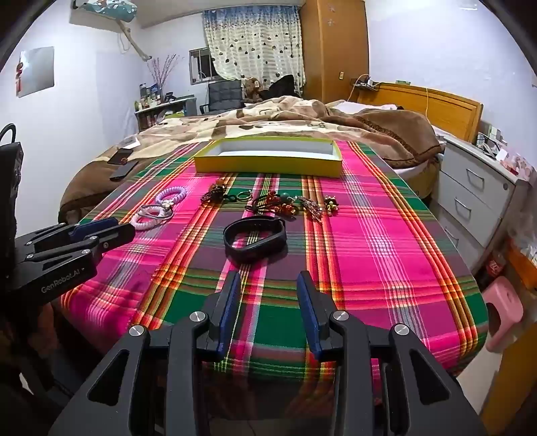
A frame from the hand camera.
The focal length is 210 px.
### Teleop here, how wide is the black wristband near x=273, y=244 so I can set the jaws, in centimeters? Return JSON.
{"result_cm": 6.5}

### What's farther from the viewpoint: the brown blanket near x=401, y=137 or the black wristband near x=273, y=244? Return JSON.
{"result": "brown blanket"}

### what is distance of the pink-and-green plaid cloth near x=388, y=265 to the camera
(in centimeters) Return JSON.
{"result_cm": 18.0}

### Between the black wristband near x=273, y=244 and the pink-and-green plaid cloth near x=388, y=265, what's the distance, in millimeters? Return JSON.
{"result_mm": 121}

